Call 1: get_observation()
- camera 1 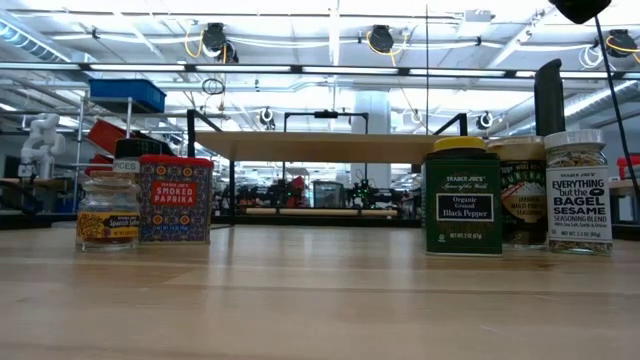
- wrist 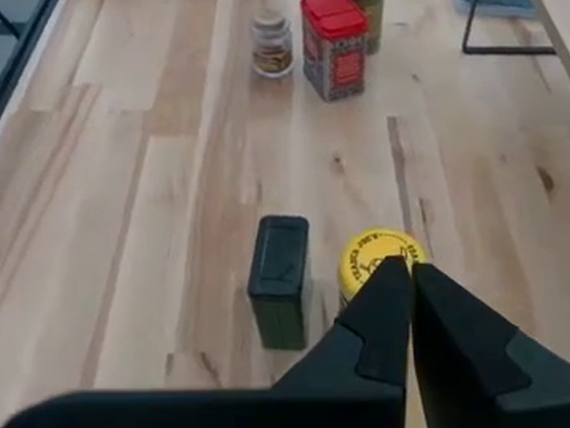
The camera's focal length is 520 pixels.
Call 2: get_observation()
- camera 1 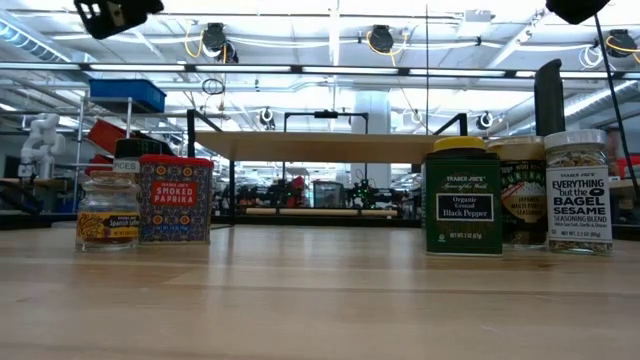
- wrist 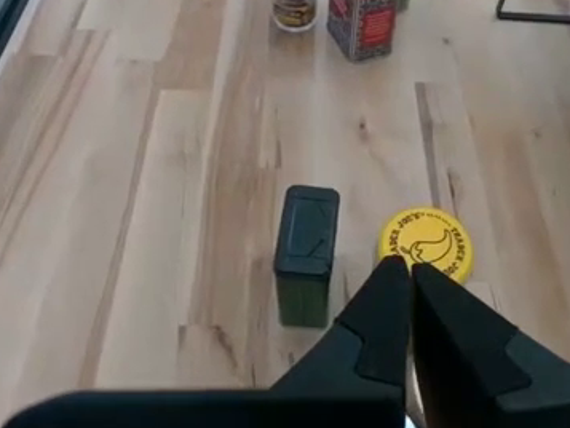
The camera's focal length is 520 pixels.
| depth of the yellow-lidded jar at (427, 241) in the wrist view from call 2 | 0.250 m |
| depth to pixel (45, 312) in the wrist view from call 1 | 0.399 m |
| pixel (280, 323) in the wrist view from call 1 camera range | 0.331 m |
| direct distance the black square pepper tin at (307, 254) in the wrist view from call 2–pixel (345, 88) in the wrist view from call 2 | 0.224 m |
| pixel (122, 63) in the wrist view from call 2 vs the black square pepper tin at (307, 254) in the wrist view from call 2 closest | The black square pepper tin at (307, 254) in the wrist view from call 2 |
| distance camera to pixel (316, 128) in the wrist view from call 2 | 0.431 m |
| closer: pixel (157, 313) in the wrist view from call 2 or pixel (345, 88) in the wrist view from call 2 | Pixel (157, 313) in the wrist view from call 2 |
